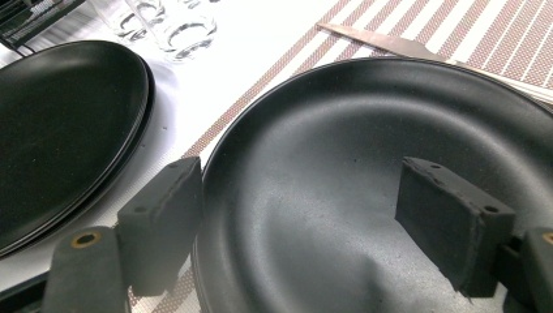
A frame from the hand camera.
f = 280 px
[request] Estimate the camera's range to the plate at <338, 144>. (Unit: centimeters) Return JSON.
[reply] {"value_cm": 18.9}
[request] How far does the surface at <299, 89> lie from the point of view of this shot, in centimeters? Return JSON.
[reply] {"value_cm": 20.2}
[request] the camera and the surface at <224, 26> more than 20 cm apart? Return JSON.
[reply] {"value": true}
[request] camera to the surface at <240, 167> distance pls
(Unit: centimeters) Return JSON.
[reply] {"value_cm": 18.4}
